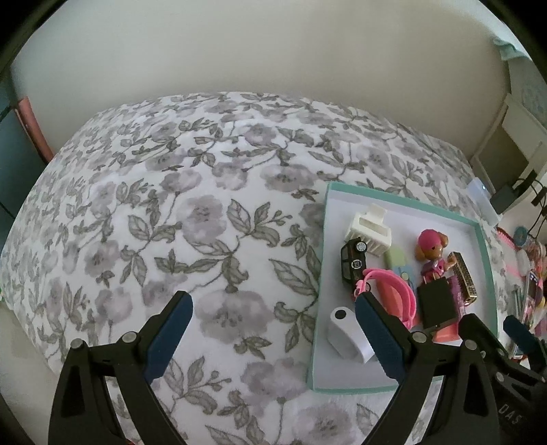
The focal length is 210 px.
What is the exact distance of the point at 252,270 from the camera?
0.743 feet

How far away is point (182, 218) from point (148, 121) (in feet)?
1.134

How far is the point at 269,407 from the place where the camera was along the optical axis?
0.154 m

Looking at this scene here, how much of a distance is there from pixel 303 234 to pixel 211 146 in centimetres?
22.1

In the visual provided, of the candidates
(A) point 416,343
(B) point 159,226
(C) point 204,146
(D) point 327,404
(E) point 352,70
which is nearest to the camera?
(A) point 416,343

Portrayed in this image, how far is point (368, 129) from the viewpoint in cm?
37.3

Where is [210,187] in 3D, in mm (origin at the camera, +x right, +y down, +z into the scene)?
(-87, -68, 284)

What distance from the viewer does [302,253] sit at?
0.779ft

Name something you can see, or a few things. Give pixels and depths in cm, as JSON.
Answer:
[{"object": "flowered bedspread", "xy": [164, 212], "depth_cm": 26.1}]

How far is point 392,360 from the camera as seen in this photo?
6.4 cm

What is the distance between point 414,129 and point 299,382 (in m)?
0.592

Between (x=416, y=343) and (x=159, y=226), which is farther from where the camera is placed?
(x=159, y=226)

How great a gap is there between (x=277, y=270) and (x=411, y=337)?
17.0 cm

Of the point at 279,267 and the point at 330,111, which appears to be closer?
the point at 279,267

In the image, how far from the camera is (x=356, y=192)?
256 mm

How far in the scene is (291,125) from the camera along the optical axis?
0.362m

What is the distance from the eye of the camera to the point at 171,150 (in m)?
0.327

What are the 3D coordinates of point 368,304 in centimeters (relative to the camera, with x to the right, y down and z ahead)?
(4.9, 3.5, 9.5)
